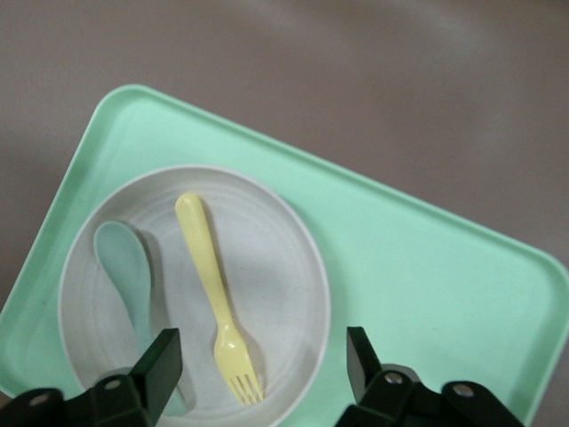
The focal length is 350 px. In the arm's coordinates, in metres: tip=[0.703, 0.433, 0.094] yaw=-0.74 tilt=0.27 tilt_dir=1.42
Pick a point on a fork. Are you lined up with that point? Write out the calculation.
Fork: pixel (229, 349)
Spot straight below the gripper: (288, 309)
Offset right in the picture ≈ -0.040 m
Offset up in the picture ≈ -0.026 m
Picture right, in the arm's axes = (cos(yaw), sin(yaw)) = (cos(-0.74), sin(-0.74)) = (0.738, -0.674)
Picture up, in the arm's axes = (-sin(yaw), cos(yaw)) = (0.674, 0.738)
Move = offset right × picture right + offset up × picture up = -0.040 × (0.738, -0.674) + (-0.026) × (0.674, 0.738) = (-0.047, 0.008) m
Goal = tip + move = (0.703, 0.433) + (-0.047, 0.008) = (0.656, 0.441) m
Length of the move = √((-0.047)² + 0.008²) = 0.048 m
Lined up (within 0.02 m)? 0.048 ≥ 0.02, so no
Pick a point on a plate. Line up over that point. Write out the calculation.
Plate: pixel (269, 260)
Spot straight below the gripper: (288, 309)
Offset right in the picture ≈ -0.013 m
Offset up in the picture ≈ 0.037 m
Picture right, in the arm's axes = (cos(yaw), sin(yaw)) = (cos(-0.74), sin(-0.74)) = (0.738, -0.674)
Picture up, in the arm's axes = (-sin(yaw), cos(yaw)) = (0.674, 0.738)
Move = offset right × picture right + offset up × picture up = -0.013 × (0.738, -0.674) + 0.037 × (0.674, 0.738) = (0.015, 0.036) m
Goal = tip + move = (0.703, 0.433) + (0.015, 0.036) = (0.718, 0.469) m
Length of the move = √(0.015² + 0.036²) = 0.039 m
Lined up before moving (within 0.02 m)? 0.039 ≥ 0.02, so no
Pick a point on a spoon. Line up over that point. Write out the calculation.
Spoon: pixel (119, 249)
Spot straight below the gripper: (288, 309)
Offset right in the picture ≈ -0.120 m
Offset up in the picture ≈ 0.044 m
Picture right, in the arm's axes = (cos(yaw), sin(yaw)) = (cos(-0.74), sin(-0.74)) = (0.738, -0.674)
Picture up, in the arm's axes = (-sin(yaw), cos(yaw)) = (0.674, 0.738)
Move = offset right × picture right + offset up × picture up = -0.120 × (0.738, -0.674) + 0.044 × (0.674, 0.738) = (-0.059, 0.113) m
Goal = tip + move = (0.703, 0.433) + (-0.059, 0.113) = (0.644, 0.546) m
Length of the move = √((-0.059)² + 0.113²) = 0.127 m
Lined up before moving (within 0.02 m)? 0.127 ≥ 0.02, so no
